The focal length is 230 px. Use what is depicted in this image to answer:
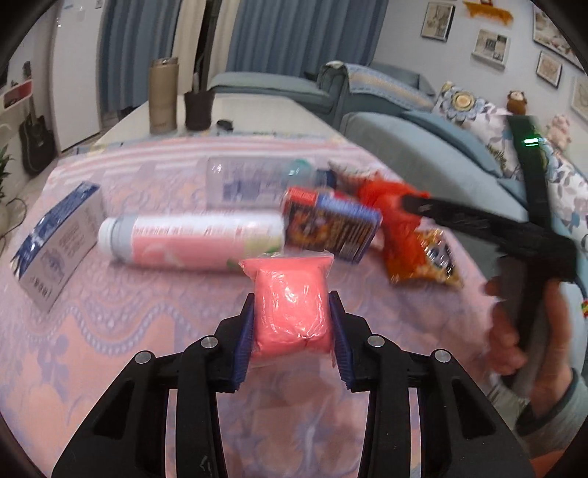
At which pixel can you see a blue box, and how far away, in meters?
[330, 228], 0.206 meters

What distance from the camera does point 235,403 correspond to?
11.9 centimetres

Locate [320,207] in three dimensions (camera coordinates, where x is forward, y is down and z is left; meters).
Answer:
(0.193, -0.031, -0.023)

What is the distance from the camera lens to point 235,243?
0.17 m

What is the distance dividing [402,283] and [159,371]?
0.23m

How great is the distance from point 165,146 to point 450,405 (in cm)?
49.1

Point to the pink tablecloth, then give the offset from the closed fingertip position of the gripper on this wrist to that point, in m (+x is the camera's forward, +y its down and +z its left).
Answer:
(110, 331), offset (-0.005, 0.036, 0.146)

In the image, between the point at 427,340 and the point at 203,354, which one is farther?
the point at 427,340

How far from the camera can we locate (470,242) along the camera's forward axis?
521mm

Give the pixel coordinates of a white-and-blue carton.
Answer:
(55,239)

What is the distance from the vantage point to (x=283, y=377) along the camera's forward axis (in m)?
0.14

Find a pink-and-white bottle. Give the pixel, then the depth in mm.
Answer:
(191, 239), 160 mm

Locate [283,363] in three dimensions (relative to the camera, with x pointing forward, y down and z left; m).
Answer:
(0.146, 0.087, 0.007)

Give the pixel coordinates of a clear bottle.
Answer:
[253,180]

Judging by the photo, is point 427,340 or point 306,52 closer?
point 427,340

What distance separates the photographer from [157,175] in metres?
0.28

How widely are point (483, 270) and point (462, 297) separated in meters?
0.42

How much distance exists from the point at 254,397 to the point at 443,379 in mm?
121

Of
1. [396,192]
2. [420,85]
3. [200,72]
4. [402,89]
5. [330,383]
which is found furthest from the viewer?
[200,72]

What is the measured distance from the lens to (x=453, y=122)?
917mm

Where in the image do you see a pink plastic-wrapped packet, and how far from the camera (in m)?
[290, 320], 0.105 m

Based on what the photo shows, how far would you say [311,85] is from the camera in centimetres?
128.7

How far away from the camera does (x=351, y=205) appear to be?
0.20 m
